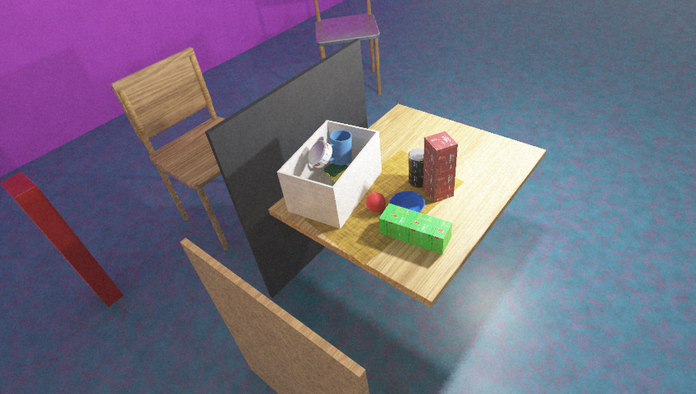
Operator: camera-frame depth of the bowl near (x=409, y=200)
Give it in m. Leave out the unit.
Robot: 1.39
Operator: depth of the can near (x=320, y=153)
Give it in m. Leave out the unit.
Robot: 1.35
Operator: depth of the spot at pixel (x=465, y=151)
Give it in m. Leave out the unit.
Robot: 1.56
